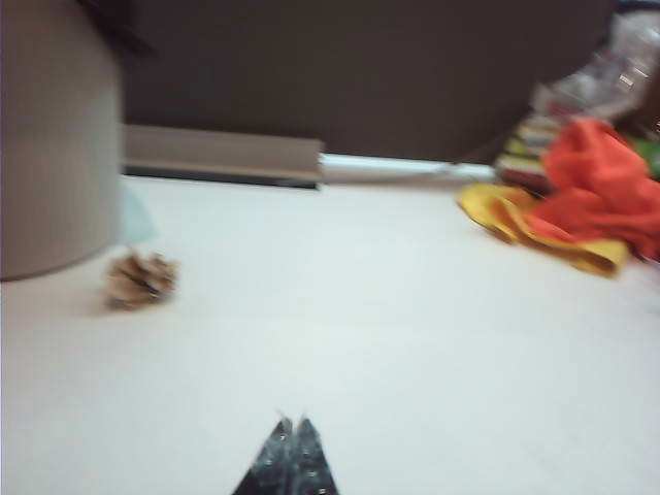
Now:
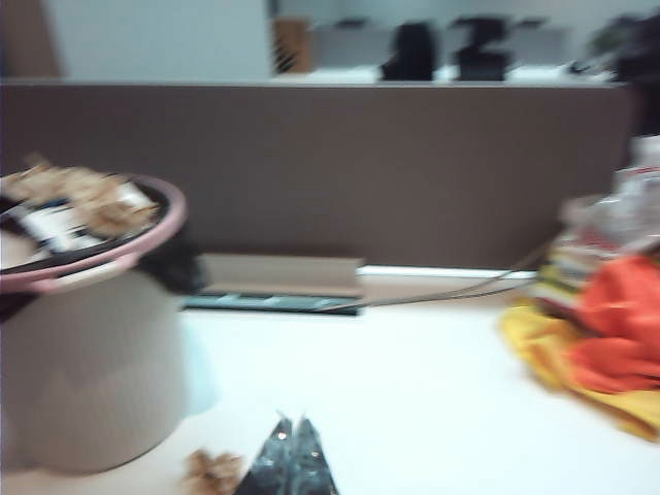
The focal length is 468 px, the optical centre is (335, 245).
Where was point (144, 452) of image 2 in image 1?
[66, 265]
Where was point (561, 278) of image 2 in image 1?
[527, 149]
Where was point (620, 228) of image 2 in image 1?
[589, 98]
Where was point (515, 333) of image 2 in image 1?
[475, 200]
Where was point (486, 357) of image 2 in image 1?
[446, 221]
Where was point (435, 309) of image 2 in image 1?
[396, 190]
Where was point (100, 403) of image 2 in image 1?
[12, 179]
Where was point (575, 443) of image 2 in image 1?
[535, 277]
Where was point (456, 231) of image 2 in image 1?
[420, 116]
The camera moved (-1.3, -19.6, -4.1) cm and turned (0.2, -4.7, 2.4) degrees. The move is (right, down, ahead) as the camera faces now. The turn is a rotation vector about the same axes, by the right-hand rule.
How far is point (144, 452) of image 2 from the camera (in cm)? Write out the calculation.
In image 1: (66, 265)
Lens distortion: small
With the camera's turn undone = (66, 265) rotated by (-0.2, 4.7, -2.4) degrees = (116, 276)
Shift in y = 276 - 452 = -176 px
Pixels from centre = 276 - 245 = 31 px
Depth = (focal length * move down - pixels from centre * move ahead) / shift = (468 * (-19.6) - 31 * (-4.1)) / (-176) = (-9172.8 - (-127.1)) / (-176) = -9045.7 / (-176) = 51.4 cm
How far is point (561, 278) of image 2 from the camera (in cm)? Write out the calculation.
In image 1: (527, 149)
Lens distortion: small
With the camera's turn undone = (527, 149) rotated by (-0.2, 4.7, -2.4) degrees = (569, 138)
Shift in y = 138 - 278 = -140 px
Pixels from centre = 138 - 245 = -107 px
Depth = (focal length * move down - pixels from centre * move ahead) / shift = (468 * (-19.6) - (-107) * (-4.1)) / (-140) = (-9172.8 - 438.7) / (-140) = -9611.5 / (-140) = 68.7 cm
